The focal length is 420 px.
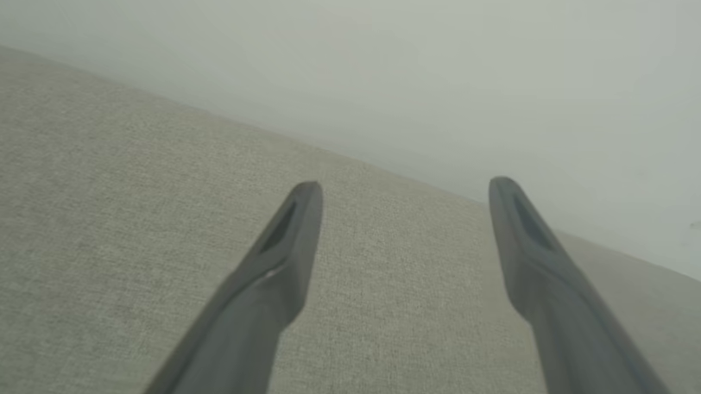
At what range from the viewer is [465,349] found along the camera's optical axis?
288 millimetres

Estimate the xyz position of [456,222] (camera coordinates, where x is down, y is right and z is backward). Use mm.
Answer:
(25, 106, -421)

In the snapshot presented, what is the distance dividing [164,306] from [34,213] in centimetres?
9.4

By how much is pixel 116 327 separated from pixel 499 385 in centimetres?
22.2

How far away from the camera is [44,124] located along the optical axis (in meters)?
0.329

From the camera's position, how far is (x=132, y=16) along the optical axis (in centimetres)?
53.5

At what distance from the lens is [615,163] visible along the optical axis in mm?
643

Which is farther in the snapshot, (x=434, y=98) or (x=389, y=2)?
(x=434, y=98)

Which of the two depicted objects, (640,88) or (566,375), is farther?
(640,88)

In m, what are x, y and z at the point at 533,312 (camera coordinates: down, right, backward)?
(0.021, 0.033, -0.075)

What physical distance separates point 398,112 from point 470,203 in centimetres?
19.5

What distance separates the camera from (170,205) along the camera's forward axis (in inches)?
11.98

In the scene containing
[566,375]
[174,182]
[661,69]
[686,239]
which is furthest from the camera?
[686,239]

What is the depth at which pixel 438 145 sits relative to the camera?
62.8 cm

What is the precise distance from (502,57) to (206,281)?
467 millimetres

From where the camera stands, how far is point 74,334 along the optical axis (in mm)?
222

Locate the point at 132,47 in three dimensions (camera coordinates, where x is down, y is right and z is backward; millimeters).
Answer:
(-186, -267, -559)

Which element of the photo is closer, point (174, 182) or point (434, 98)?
point (174, 182)

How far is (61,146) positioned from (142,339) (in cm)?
16.4

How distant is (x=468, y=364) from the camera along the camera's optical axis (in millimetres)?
280

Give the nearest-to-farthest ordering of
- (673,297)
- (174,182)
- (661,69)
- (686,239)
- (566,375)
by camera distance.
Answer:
(566,375) < (174,182) < (673,297) < (661,69) < (686,239)

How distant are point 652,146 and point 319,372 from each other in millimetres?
659

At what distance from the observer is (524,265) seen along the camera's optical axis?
0.076 m
